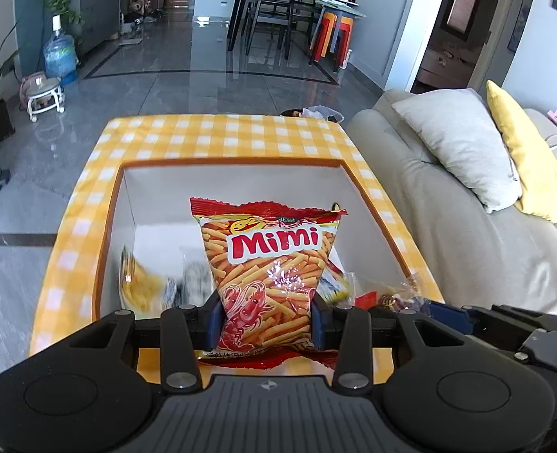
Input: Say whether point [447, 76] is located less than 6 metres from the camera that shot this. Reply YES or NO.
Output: YES
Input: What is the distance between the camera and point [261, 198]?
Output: The range from the camera to point [261, 198] is 0.41 metres.
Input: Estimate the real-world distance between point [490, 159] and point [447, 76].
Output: Point [447, 76] lies at a distance from point [490, 159] of about 2.95 metres.
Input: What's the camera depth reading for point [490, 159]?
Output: Point [490, 159] appears at a camera distance of 0.60 metres.
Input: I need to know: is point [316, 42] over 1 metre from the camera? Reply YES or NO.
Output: YES
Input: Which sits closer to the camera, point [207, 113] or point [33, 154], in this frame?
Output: When point [207, 113] and point [33, 154] are compared by distance to the camera, the closer is point [33, 154].
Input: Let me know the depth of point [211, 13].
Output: The distance from the camera to point [211, 13] comes out to 3.50 metres.
